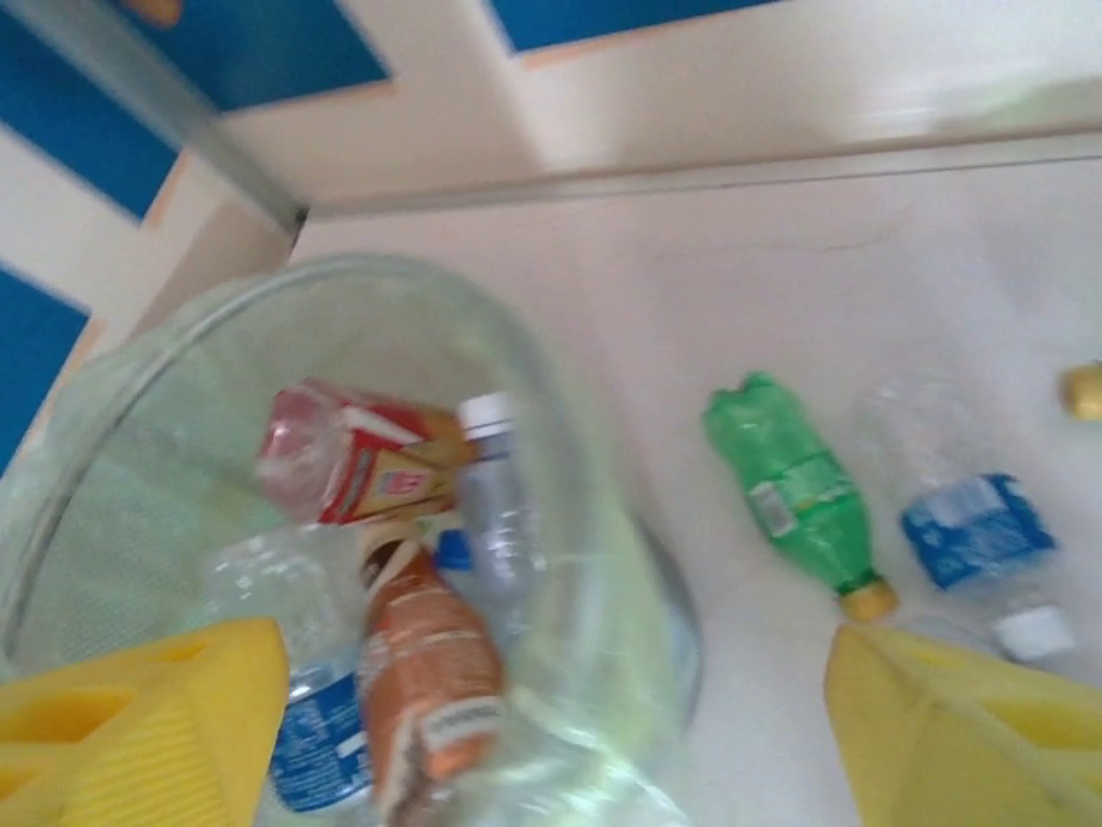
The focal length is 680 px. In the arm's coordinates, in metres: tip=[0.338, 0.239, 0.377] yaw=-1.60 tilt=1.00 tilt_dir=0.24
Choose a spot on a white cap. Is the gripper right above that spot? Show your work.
White cap: pixel (1035, 633)
Spot straight below the gripper: (796, 738)
Offset right in the picture ≈ 0.125 m
Offset up in the picture ≈ 0.045 m
Picture right, in the arm's axes = (cos(yaw), sin(yaw)) = (cos(-1.60), sin(-1.60)) = (-0.029, -1.000)
Picture up, in the arm's axes = (-sin(yaw), cos(yaw)) = (1.000, -0.029)
Move = offset right · picture right + offset up · picture up = 0.125 · (-0.029, -1.000) + 0.045 · (1.000, -0.029) = (0.041, -0.126) m
New position = tip + move = (0.338, 0.239) + (0.041, -0.126) = (0.379, 0.113) m
Length of the move = √(0.041² + (-0.126)²) = 0.133 m
Lined up (within 0.02 m)? 0.133 ≥ 0.02, so no
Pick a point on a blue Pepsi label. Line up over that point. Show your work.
Blue Pepsi label: pixel (973, 526)
Spot straight below the gripper: (796, 738)
Offset right in the picture ≈ 0.107 m
Offset up in the picture ≈ 0.095 m
Picture right, in the arm's axes = (cos(yaw), sin(yaw)) = (cos(-1.60), sin(-1.60)) = (-0.029, -1.000)
Picture up, in the arm's axes = (-sin(yaw), cos(yaw)) = (1.000, -0.029)
Move = offset right · picture right + offset up · picture up = 0.107 · (-0.029, -1.000) + 0.095 · (1.000, -0.029) = (0.092, -0.110) m
New position = tip + move = (0.338, 0.239) + (0.092, -0.110) = (0.430, 0.129) m
Length of the move = √(0.092² + (-0.110)²) = 0.143 m
Lined up before the move (within 0.02 m)? 0.143 ≥ 0.02, so no
